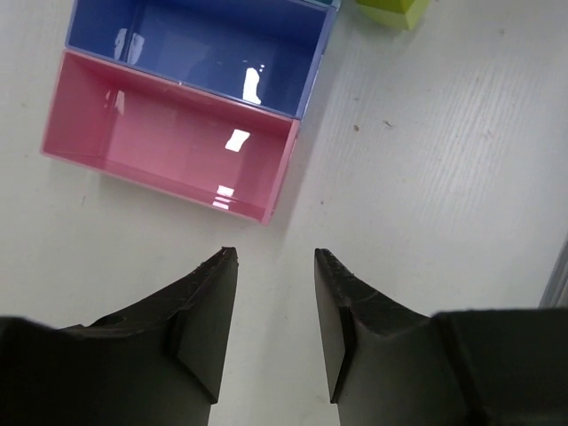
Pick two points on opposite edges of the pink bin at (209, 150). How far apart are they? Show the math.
Actual size ≈ 16.5 cm
Edge pixels: (52, 101), (284, 173)
Size in pixels = √((284 - 52)² + (173 - 101)²) = 243 px
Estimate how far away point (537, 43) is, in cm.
28.7
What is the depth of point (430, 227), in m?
0.31
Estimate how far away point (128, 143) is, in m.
0.30
